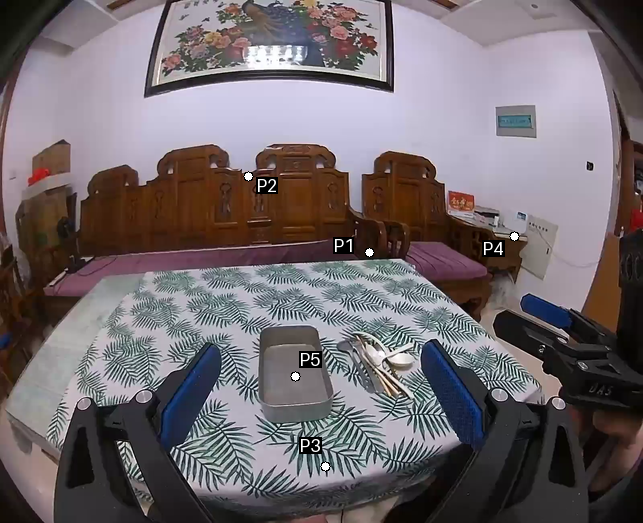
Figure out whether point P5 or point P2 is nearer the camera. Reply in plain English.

Of point P2 and point P5, the shallower in depth is point P5.

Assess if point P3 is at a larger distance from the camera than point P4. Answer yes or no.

No

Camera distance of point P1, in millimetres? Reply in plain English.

In this image, the depth of point P1 is roughly 1246 millimeters.

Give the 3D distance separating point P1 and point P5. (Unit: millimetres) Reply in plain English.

The distance separating point P1 and point P5 is roughly 900 millimeters.

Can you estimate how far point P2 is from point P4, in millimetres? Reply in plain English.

Between point P4 and point P2, the distance is 1926 millimeters.

